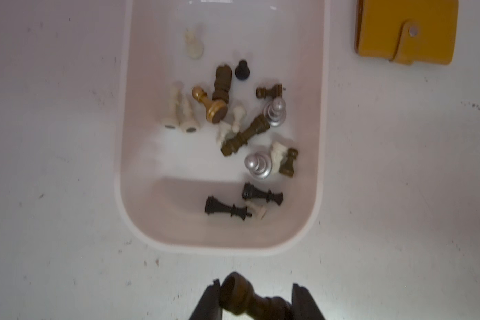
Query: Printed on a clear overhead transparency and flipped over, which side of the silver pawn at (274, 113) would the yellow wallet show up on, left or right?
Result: left
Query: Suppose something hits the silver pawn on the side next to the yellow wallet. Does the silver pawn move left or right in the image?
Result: left
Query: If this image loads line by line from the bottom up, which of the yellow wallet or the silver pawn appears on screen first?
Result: the silver pawn
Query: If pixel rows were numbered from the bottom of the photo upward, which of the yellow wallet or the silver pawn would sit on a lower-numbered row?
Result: the silver pawn
